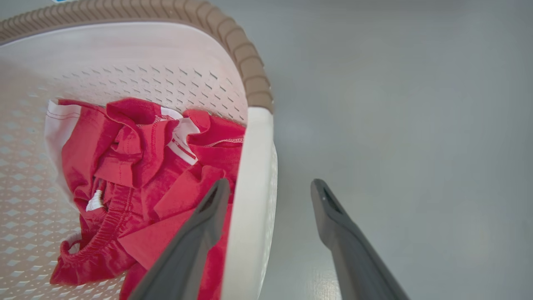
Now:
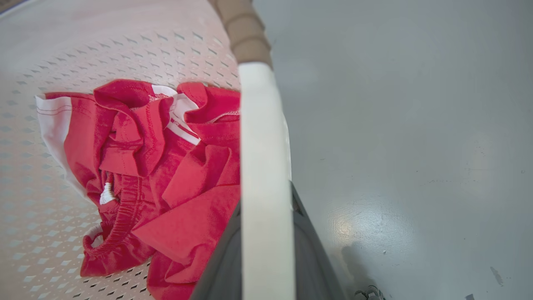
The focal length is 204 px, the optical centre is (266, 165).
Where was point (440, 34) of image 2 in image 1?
[478, 163]
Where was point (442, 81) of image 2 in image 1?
[486, 249]
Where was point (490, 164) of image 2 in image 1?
out of view
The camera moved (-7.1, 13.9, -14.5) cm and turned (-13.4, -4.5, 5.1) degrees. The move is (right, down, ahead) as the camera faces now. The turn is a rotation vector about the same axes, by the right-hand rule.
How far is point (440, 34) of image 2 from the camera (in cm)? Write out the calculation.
Same point in image 1: (478, 163)
Lens distortion: too large to triangulate
Depth ≈ 28.4 cm
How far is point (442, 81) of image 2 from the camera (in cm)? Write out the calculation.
Same point in image 1: (486, 249)
Lens distortion: too large to triangulate
Depth ≈ 29.0 cm
